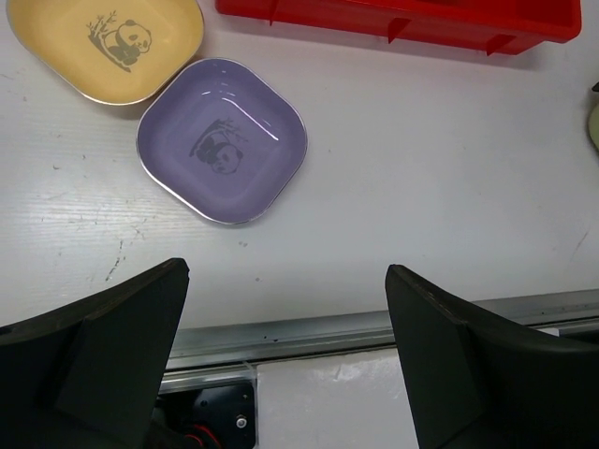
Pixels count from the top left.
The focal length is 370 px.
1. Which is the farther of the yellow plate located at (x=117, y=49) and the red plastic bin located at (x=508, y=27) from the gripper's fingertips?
the red plastic bin
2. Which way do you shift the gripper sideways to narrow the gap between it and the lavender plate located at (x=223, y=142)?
left
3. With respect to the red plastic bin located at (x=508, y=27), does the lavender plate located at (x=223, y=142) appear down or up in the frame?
down
